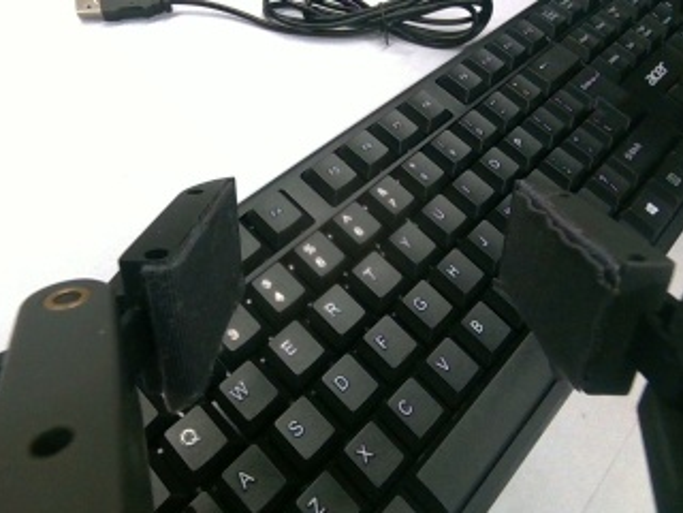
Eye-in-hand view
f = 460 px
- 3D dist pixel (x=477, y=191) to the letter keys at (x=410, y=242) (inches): 1.5
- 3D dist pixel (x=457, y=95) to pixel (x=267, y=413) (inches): 6.3
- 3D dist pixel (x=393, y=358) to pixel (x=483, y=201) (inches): 2.9
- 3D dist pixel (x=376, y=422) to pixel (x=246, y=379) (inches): 1.6
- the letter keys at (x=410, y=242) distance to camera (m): 0.167
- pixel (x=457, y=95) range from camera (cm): 21.1
